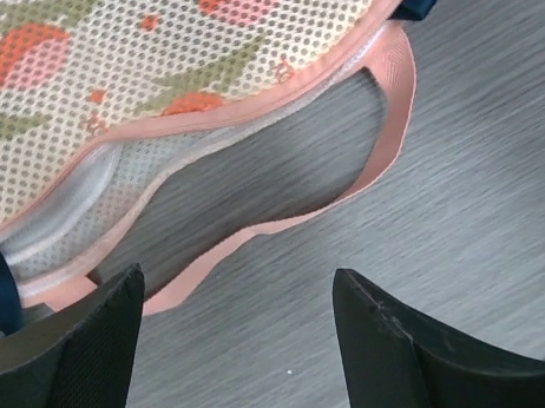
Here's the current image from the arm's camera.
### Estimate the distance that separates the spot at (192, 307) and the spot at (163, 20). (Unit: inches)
5.0 inches

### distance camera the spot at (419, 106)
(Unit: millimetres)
224 millimetres

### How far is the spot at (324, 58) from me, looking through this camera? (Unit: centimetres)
16.5 centimetres

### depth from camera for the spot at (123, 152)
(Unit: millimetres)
208 millimetres

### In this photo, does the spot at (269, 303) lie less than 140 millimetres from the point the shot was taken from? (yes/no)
No

